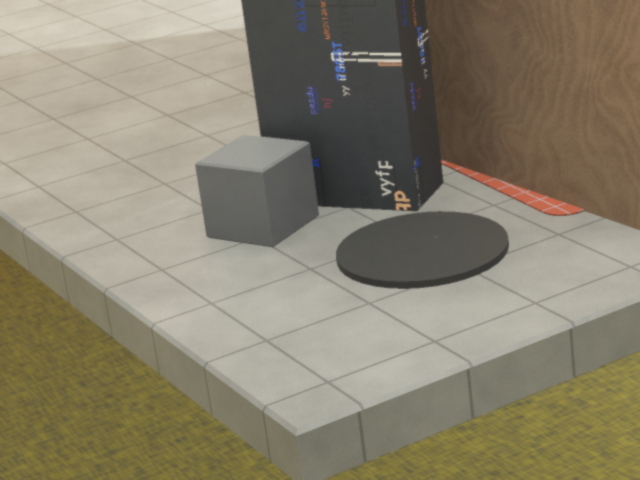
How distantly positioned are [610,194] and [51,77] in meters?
0.51

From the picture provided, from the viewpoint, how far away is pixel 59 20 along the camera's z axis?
143.8cm

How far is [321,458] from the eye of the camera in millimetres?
781

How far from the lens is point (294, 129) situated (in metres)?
0.99

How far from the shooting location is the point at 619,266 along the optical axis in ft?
2.90

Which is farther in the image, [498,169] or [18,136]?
[18,136]

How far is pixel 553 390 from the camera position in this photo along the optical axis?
2124 mm

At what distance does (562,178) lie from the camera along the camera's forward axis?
3.145 feet

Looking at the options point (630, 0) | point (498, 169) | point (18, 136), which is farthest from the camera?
point (18, 136)

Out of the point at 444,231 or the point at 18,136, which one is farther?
the point at 18,136

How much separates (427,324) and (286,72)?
19.3 centimetres

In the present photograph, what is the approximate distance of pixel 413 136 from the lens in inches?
38.07

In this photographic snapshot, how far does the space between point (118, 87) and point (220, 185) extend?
31.5 cm

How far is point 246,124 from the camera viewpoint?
1.15m

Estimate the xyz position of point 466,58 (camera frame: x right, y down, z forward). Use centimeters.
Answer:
(8.0, -9.9, 99.4)

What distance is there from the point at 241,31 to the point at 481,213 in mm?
428

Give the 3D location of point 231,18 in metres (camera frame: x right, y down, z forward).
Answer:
(-0.067, -0.168, 1.381)
